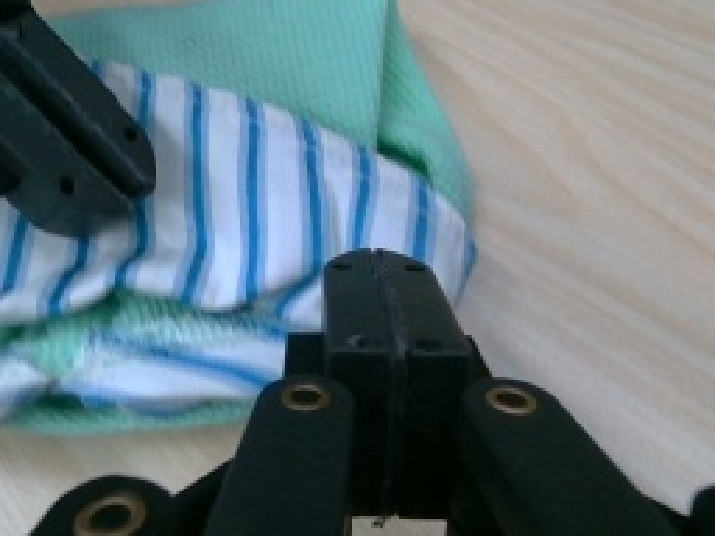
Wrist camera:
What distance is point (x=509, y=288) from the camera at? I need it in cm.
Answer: 15.4 centimetres.
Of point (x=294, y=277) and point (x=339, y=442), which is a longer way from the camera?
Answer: Point (x=294, y=277).
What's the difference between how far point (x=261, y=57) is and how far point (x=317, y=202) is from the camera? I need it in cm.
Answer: 2.3 centimetres.
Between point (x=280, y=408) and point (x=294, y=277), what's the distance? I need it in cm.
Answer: 6.5 centimetres.
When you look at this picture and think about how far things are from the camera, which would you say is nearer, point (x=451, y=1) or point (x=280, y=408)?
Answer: Point (x=280, y=408).
